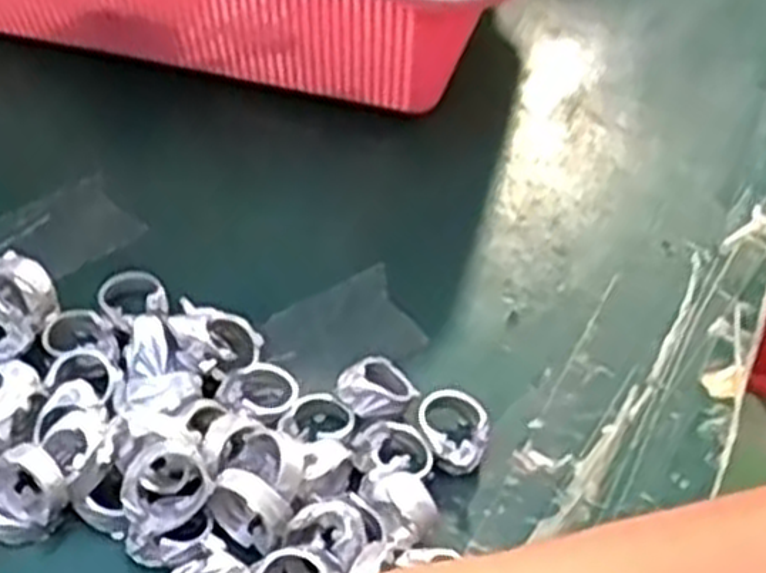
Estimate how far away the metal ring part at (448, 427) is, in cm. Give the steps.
Opposite edges: (452, 388), (453, 476)
Physical span ≈ 3.0 cm
Apparent span = sqrt((453 - 452)^2 + (476 - 388)^2) = 88 px
Focal length ≈ 1080 px
Distance from the camera = focal length * physical span / apparent span = 1080 * 3.0 / 88 = 36.8 cm
